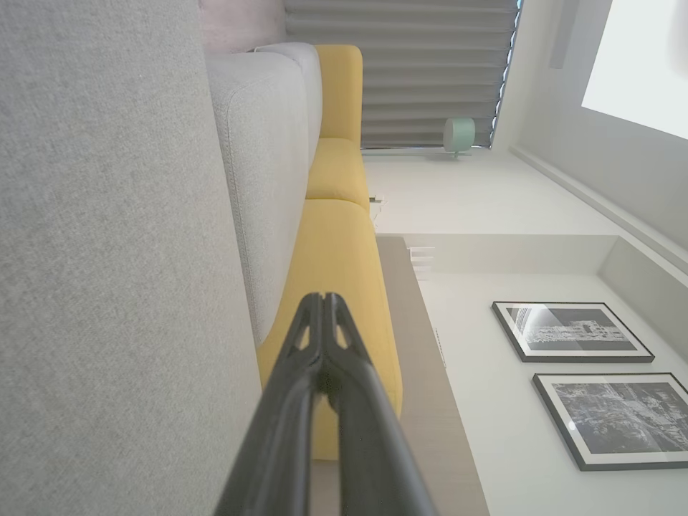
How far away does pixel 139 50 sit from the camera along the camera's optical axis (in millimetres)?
214

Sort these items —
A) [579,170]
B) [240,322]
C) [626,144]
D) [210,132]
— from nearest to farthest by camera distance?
[210,132]
[240,322]
[626,144]
[579,170]

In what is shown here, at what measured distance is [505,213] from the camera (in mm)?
2389

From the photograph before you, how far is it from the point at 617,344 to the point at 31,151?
7.152ft

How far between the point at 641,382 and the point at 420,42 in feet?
10.28

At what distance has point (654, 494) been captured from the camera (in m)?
1.13

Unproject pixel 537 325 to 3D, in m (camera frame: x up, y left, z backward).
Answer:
(-0.341, -0.980, -1.814)

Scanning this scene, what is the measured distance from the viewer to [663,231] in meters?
2.13

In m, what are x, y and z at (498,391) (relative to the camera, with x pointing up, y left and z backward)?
(-0.563, -0.648, -1.482)

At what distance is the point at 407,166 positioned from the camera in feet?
10.54

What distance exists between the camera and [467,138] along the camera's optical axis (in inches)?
125.22

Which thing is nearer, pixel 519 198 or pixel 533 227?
pixel 533 227

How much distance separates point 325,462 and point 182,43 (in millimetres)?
960

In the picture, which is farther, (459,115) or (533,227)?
(459,115)

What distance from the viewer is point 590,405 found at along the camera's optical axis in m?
1.41

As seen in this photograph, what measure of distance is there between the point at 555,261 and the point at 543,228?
0.23 metres

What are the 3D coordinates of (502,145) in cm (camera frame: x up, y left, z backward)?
(117.6, -164.3, -379.6)

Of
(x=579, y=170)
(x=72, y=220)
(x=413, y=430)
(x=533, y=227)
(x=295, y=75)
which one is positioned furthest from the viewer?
(x=579, y=170)

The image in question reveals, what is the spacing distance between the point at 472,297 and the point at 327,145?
141.7cm

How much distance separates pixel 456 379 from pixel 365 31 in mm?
3113

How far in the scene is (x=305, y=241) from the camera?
1.33 meters

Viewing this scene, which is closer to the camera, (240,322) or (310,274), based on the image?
(240,322)

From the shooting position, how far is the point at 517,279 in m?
2.22
